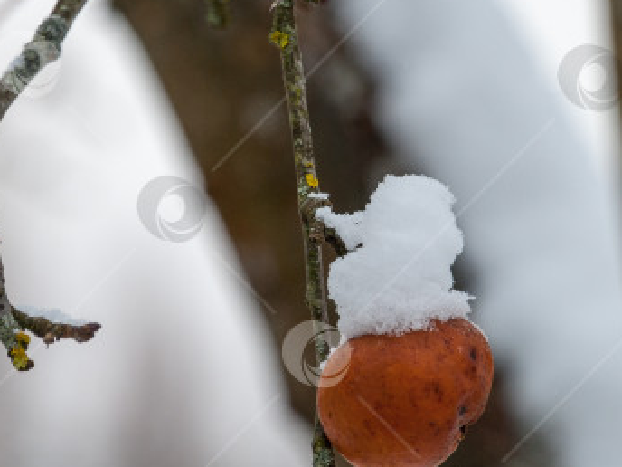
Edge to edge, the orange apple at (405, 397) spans 5.3 cm.
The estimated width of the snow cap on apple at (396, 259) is 4.9 cm.
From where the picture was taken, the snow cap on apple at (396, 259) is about 45.6 cm away.
